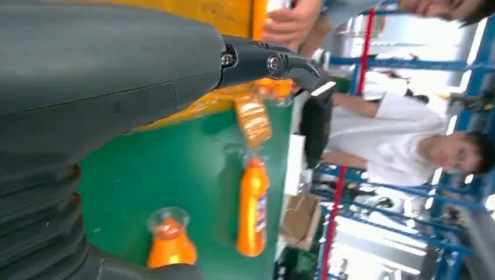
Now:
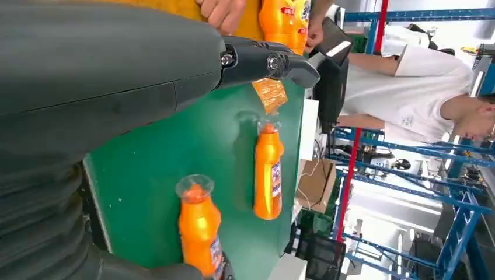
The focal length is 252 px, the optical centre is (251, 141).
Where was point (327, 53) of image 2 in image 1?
[312, 93]
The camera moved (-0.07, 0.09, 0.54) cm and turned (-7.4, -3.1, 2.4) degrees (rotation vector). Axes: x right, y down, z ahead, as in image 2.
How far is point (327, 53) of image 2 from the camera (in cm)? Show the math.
Match in image 1: (312, 93)
Lens distortion: small
With the camera's turn undone = (312, 93) rotated by (7.4, 3.1, -2.4) degrees = (326, 54)
Parallax in x = 326 - 327 = -1 px, too small to triangulate
Depth ~ 91.8 cm
